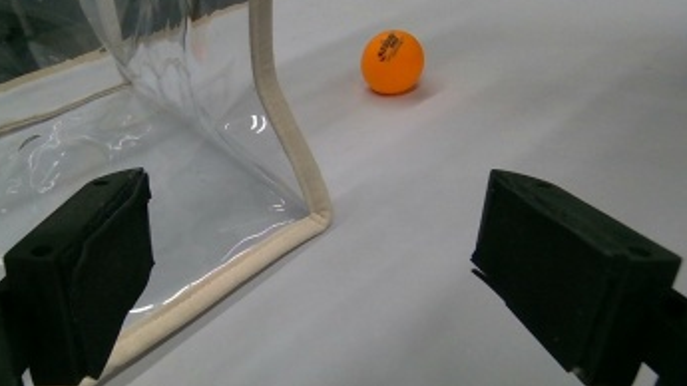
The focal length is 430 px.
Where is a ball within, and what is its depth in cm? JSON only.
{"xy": [395, 54], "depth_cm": 26.6}
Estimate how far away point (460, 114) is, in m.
0.26
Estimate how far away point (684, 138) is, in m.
0.22
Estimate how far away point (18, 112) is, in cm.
34.0
